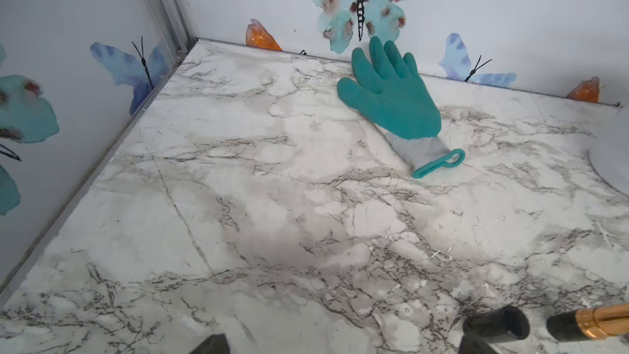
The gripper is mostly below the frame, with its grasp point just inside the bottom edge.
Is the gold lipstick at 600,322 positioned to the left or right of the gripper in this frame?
Right.

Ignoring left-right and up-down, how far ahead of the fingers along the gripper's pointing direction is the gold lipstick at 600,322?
0.053 m.

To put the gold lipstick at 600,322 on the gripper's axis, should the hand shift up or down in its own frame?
Down.

